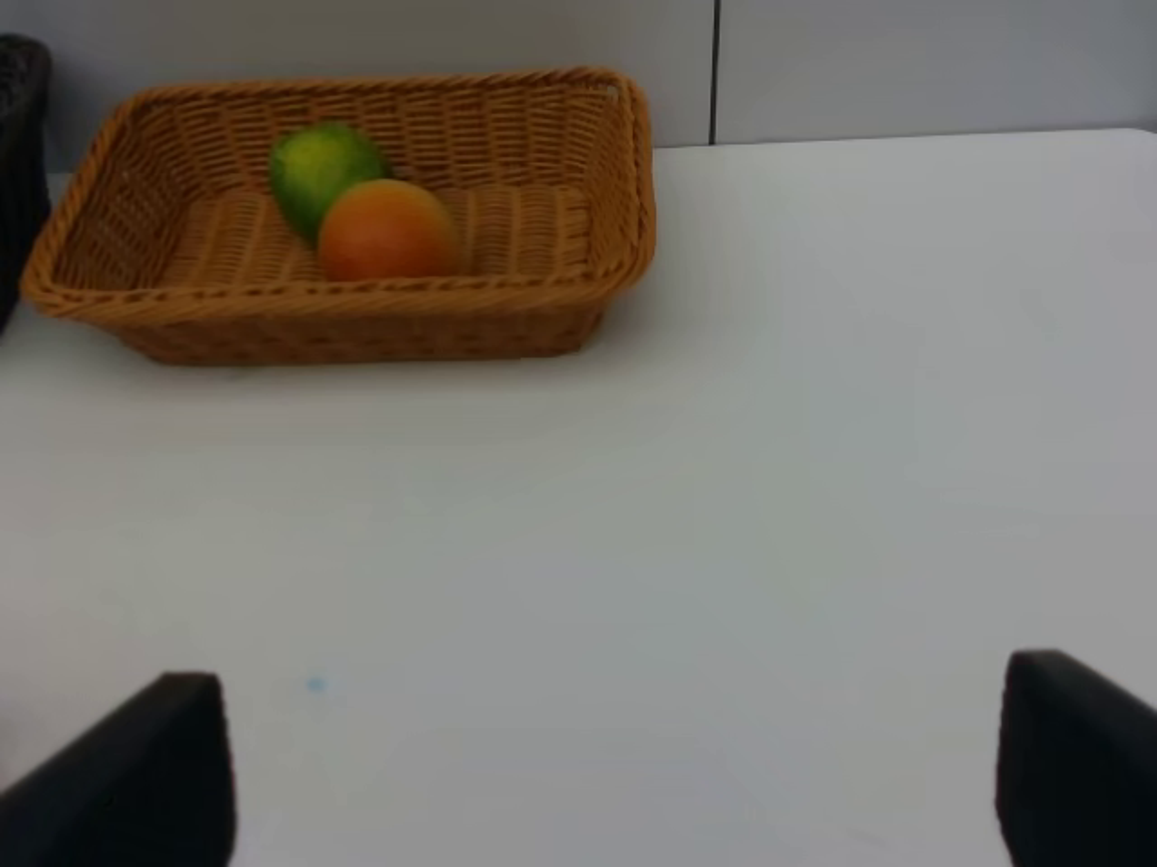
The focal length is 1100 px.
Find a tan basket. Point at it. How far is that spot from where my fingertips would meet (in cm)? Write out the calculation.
Where the fingertips would meet: pixel (605, 710), depth ≈ 12.0 cm
Tan basket: pixel (364, 333), depth ≈ 52.3 cm
Forward = object depth - fingertip depth = 52.3 - 12.0 = 40.3 cm
Right of the fingertips ≈ -10.6 cm
Down from the fingertips ≈ -7.9 cm
Straight-line distance = √(forward² + right² + down²) = √(40.3² + (-10.6)² + (-7.9)²) = 42.4 cm
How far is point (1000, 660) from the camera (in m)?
0.425
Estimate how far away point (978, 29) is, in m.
0.620
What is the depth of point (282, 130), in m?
0.629
